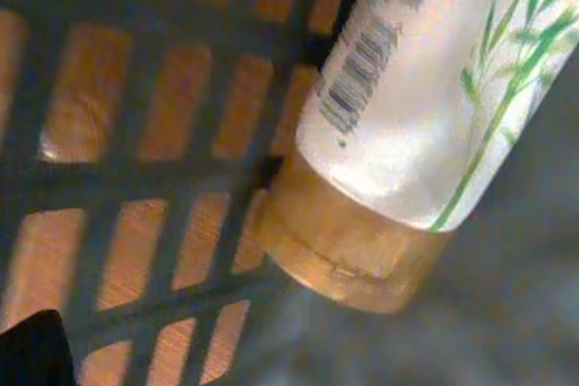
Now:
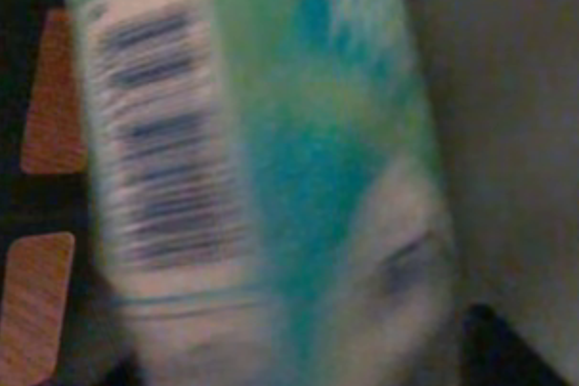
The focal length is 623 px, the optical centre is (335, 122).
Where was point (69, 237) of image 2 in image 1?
out of view
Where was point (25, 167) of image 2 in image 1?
out of view
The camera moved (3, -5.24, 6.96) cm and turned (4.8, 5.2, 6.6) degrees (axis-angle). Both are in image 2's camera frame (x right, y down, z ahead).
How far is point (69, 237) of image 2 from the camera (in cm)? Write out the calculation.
Match in image 1: out of view, so can't triangulate
Estimated depth ≈ 10.5 cm
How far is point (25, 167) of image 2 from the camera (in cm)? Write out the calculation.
Match in image 1: out of view, so can't triangulate
Estimated depth ≈ 9.5 cm
